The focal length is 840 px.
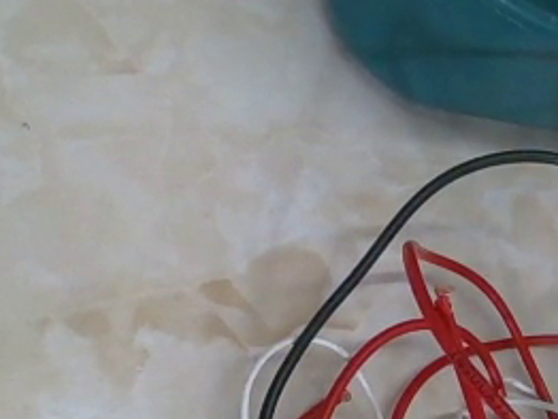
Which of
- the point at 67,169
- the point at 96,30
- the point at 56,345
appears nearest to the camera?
the point at 56,345

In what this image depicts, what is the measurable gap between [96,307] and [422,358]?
9.5 cm

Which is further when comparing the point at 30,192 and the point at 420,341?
the point at 420,341

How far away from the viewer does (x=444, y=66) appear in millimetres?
254

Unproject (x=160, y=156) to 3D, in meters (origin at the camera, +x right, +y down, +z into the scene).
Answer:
(-0.032, -0.014, 0.232)

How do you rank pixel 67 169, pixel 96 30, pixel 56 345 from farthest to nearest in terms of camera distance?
pixel 96 30 → pixel 67 169 → pixel 56 345

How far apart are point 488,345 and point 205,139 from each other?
10.5cm

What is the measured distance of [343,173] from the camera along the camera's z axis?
25.9 cm

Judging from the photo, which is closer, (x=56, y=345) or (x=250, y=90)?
(x=56, y=345)

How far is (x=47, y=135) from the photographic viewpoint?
0.220 metres

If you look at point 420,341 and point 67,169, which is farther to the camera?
point 420,341

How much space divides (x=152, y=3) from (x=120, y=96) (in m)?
0.036

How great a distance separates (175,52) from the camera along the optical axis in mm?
250

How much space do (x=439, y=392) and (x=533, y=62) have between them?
100 mm

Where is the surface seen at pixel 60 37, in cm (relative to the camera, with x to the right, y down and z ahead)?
(-5.9, -4.7, 23.5)

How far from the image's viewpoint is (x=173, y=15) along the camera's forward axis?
256mm

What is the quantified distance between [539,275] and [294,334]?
0.100 metres

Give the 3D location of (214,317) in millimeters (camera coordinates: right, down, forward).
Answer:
(-17, 28, 218)

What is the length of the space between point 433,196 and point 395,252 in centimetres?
2.8

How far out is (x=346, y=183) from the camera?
0.843ft

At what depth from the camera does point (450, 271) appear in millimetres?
247

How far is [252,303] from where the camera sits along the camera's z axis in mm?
225

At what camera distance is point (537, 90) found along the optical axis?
0.261 meters
